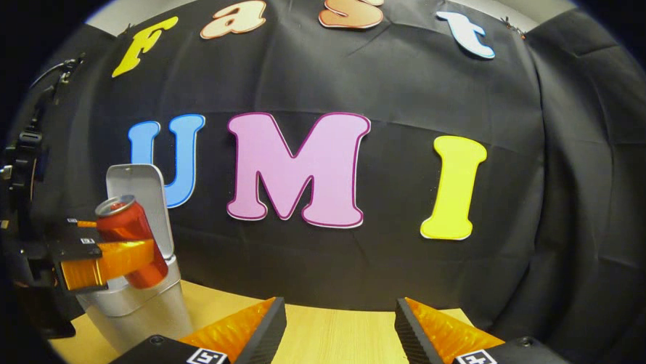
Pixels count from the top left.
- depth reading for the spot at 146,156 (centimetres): 53.4
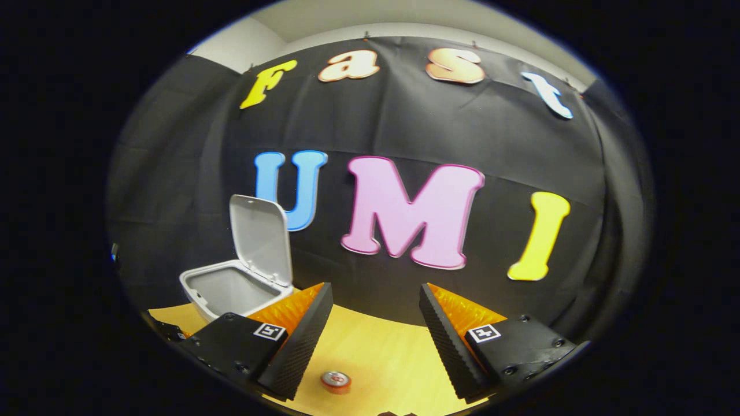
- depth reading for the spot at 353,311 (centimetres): 59.8
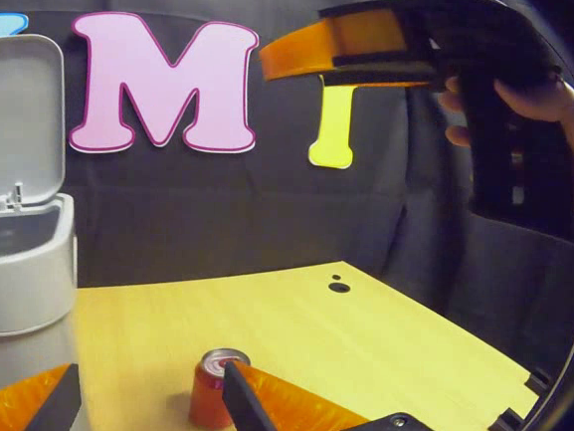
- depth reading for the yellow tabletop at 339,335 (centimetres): 57.7
